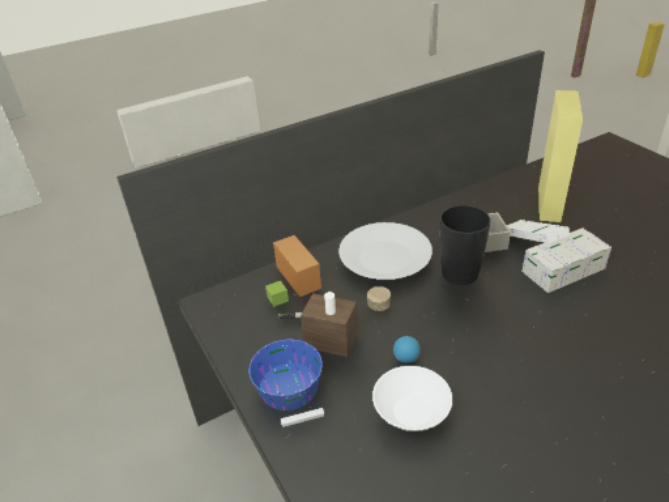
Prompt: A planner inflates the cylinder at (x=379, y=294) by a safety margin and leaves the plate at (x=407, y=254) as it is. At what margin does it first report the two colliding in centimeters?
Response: 1.9 centimetres

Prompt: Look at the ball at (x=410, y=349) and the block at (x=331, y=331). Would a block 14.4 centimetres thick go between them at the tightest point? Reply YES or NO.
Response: NO

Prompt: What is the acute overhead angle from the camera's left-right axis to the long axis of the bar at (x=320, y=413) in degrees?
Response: 15°

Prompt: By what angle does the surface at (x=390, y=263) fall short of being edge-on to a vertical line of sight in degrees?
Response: 90°

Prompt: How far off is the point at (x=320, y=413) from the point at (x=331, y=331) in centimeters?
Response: 13.3 centimetres

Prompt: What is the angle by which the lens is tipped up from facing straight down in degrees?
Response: 52°

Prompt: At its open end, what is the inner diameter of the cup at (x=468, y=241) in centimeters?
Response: 8.3 centimetres

